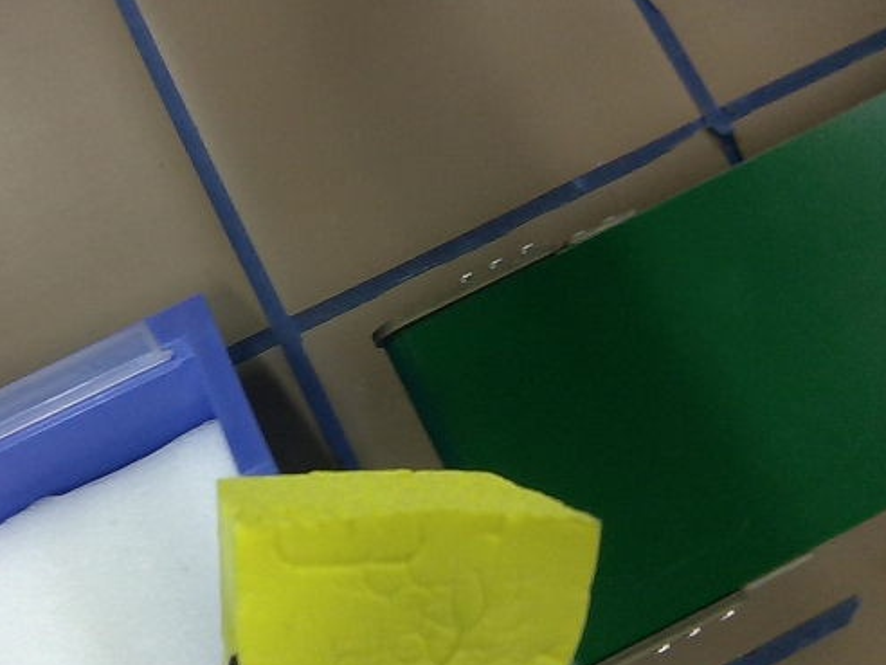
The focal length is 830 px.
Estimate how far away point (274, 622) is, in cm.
12.3
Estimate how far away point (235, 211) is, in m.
0.42
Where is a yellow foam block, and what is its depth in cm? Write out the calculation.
Position in the image: (406, 608)
Edge pixels: (233, 653), (573, 653)
Apparent span = 573 - 233 = 340 px
Real span: about 5.1 cm
Distance = focal length * real span / apparent span = 830 * 5.1 / 340 = 12.4 cm
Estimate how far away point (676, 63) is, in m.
0.42
